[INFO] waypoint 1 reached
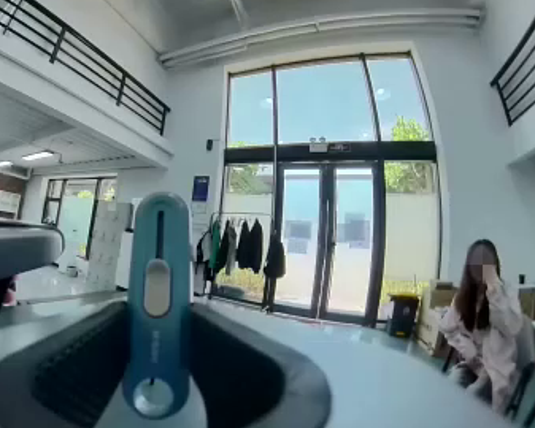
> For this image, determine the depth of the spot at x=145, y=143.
332cm.
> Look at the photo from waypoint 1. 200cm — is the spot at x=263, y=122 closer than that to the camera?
No.
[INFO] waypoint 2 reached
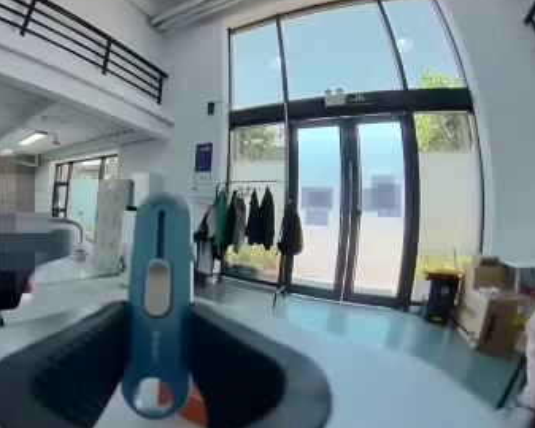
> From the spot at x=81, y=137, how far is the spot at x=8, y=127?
151cm.
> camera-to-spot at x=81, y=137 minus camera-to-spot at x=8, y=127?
137cm.
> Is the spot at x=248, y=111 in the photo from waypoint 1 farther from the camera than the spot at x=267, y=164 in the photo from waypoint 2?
Yes.
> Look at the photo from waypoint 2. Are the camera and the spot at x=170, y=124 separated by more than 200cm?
Yes.
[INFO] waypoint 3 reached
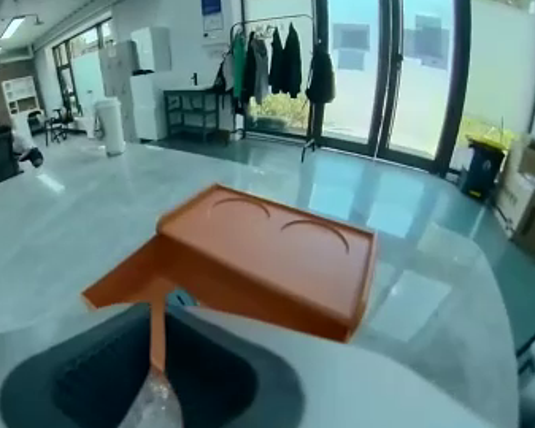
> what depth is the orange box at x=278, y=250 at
29cm.
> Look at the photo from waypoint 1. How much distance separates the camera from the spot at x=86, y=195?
433cm.
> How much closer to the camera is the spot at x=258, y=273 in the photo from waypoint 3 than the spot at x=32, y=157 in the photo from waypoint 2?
349cm.
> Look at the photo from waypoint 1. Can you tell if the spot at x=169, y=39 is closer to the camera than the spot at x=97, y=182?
Yes.
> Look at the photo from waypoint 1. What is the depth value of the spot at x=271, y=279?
385cm.
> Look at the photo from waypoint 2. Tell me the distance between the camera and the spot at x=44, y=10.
137cm.
